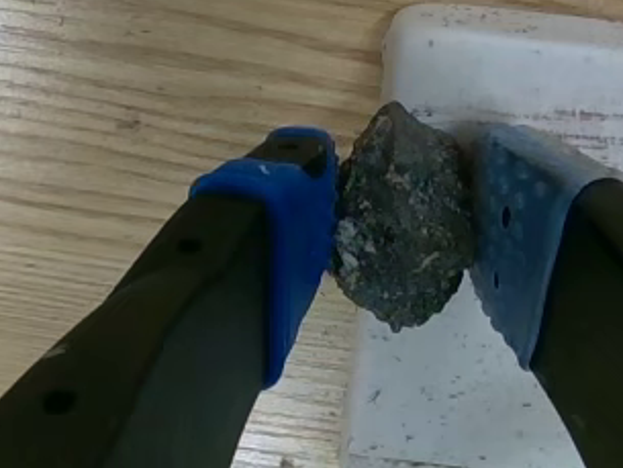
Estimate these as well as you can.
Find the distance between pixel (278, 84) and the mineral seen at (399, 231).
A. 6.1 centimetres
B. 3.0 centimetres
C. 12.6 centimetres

B. 3.0 centimetres

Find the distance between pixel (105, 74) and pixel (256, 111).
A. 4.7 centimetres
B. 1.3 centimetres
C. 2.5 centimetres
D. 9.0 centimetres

C. 2.5 centimetres

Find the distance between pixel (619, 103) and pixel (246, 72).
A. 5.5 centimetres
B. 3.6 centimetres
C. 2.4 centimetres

A. 5.5 centimetres

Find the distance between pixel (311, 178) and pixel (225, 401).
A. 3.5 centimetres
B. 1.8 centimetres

A. 3.5 centimetres

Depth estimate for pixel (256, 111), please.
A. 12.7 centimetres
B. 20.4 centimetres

A. 12.7 centimetres

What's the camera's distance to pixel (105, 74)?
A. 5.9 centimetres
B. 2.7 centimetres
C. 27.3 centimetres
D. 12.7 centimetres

D. 12.7 centimetres

